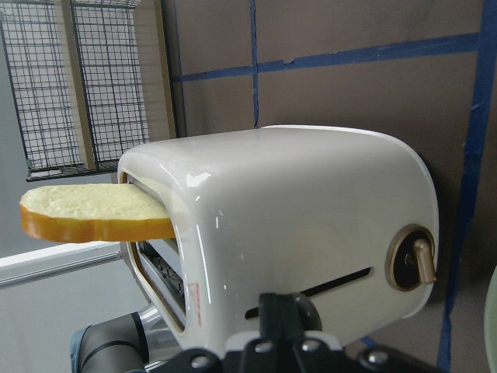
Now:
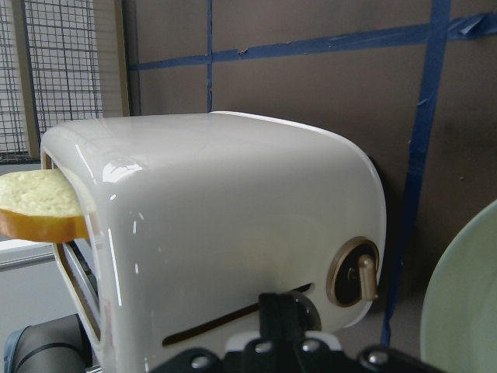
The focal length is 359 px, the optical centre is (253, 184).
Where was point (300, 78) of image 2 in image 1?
[348, 86]
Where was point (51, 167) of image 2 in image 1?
[127, 182]
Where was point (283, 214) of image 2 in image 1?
[350, 218]
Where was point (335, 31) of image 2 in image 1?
[383, 41]
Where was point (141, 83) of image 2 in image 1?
[185, 94]
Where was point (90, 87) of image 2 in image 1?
[134, 99]
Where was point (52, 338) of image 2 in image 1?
[111, 336]
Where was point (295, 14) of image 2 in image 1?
[341, 25]
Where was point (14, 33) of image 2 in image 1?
[68, 54]
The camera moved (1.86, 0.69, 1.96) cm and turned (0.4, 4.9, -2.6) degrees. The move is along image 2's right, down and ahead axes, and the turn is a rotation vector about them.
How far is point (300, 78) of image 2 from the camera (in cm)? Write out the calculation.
Match in image 1: (348, 86)
Lens distortion: small
Without the rotation = (348, 86) rotated by (-0.4, -4.9, 2.6) degrees = (320, 94)
Parallax in x = 320 − 300 = 20 px
Pixels from centre = 320 − 253 = 67 px
Depth = (focal length × move right − pixels from centre × move ahead) / parallax = (359 × 1.86 − 67 × 1.96) / 20 = (667.74 − 131.32) / 20 = 536.42 / 20 = 26.8 cm
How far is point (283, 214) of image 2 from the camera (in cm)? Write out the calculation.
Match in image 1: (350, 218)
Lens distortion: small
Without the rotation = (350, 218) rotated by (-0.4, -4.9, 2.6) degrees = (316, 223)
Parallax in x = 316 − 283 = 33 px
Pixels from centre = 316 − 253 = 63 px
Depth = (focal length × move right − pixels from centre × move ahead) / parallax = (359 × 1.86 − 63 × 1.96) / 33 = (667.74 − 123.48) / 33 = 544.26 / 33 = 16.5 cm
